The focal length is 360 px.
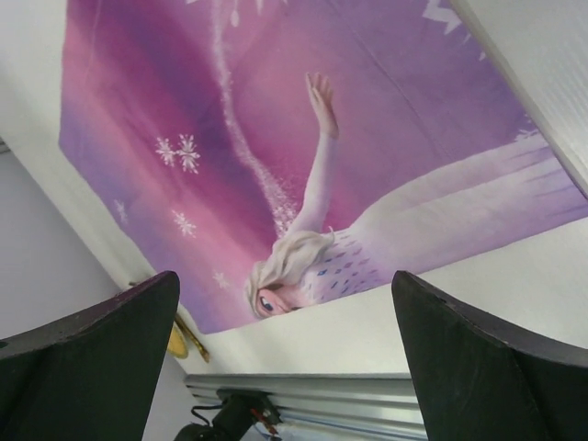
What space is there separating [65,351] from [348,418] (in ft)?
1.571

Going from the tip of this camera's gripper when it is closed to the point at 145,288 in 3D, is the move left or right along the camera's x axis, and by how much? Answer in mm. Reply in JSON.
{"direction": "left", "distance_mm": 44}

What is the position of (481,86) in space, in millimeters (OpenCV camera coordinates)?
(99, -72, 188)

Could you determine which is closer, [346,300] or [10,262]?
[346,300]

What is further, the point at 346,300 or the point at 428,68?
the point at 346,300

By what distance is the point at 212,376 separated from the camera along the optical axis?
739 millimetres

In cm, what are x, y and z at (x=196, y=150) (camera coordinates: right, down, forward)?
(-9.9, -7.5, 36.5)

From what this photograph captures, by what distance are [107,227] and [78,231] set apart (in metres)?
0.189

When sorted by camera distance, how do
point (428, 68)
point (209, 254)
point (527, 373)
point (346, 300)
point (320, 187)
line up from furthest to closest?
point (209, 254), point (346, 300), point (320, 187), point (428, 68), point (527, 373)

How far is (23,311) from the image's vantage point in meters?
0.787

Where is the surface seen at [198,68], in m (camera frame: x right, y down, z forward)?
(-0.082, -0.133, 0.308)

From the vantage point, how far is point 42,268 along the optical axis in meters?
0.830

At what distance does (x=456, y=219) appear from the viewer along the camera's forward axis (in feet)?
0.767

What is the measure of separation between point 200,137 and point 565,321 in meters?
0.326

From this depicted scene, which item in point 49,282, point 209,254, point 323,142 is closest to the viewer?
point 323,142

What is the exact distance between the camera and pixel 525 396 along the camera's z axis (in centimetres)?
6.6

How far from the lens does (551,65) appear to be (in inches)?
6.56

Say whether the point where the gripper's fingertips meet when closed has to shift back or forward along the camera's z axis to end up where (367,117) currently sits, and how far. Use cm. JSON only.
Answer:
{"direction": "forward", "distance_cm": 8.7}

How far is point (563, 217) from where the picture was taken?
19.5 cm

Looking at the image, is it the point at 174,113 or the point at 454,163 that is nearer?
the point at 454,163

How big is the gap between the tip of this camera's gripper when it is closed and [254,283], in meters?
0.293

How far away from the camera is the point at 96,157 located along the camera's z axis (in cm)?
53.1

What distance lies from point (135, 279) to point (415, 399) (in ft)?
1.885

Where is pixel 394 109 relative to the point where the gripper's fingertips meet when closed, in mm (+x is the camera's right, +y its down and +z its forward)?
(66, -91, 73)

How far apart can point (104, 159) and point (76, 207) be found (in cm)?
26.7

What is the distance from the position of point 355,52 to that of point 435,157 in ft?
0.265

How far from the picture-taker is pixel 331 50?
22.7cm
